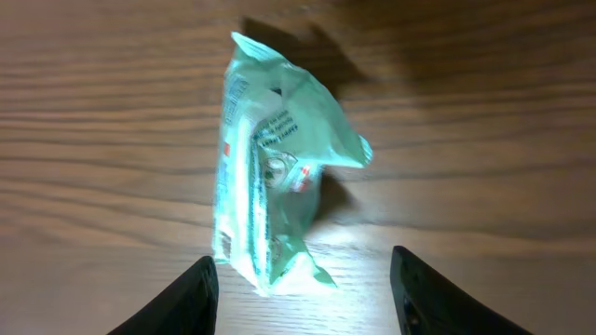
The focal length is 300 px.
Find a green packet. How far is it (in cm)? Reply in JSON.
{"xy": [289, 135], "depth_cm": 11.4}
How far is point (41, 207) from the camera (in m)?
0.20
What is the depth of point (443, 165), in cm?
14.7
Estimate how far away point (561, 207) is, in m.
0.14
